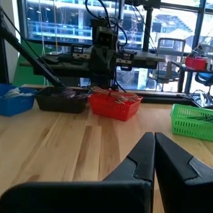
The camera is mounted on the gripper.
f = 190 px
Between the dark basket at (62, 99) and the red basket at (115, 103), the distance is 166 mm.
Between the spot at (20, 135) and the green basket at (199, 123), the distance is 450 mm.
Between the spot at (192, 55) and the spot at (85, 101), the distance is 2303 mm.
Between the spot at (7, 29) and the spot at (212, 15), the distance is 3710 mm.
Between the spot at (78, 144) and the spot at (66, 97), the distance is 194 mm.
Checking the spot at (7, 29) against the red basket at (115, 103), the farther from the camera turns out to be the spot at (7, 29).
